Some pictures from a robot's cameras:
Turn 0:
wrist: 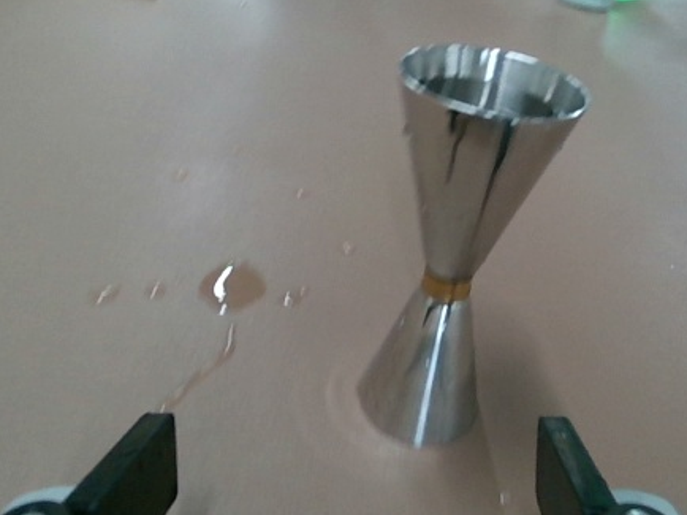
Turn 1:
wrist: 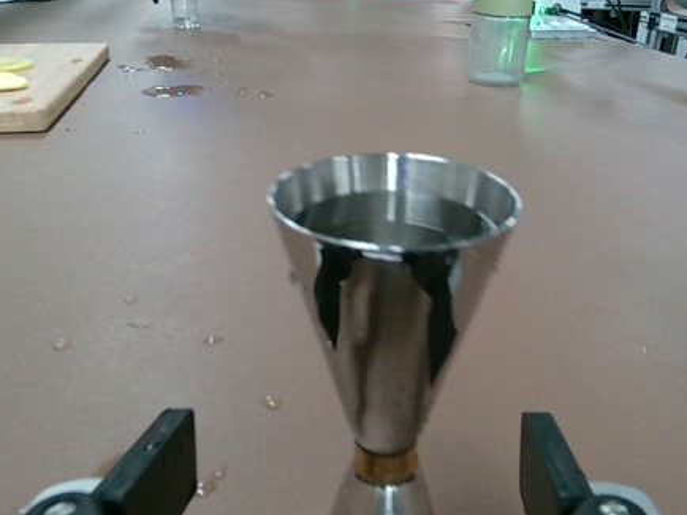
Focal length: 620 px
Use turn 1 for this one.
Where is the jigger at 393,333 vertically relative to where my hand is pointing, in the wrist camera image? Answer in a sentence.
Offset is 0.04m up.
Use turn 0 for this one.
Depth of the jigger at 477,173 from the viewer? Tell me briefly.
0.14m.
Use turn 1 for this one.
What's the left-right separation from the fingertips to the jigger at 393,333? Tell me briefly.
Looks like 0.01m right.
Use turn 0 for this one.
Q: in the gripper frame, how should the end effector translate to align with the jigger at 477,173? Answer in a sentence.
Slide 0.03m right and 0.07m up.
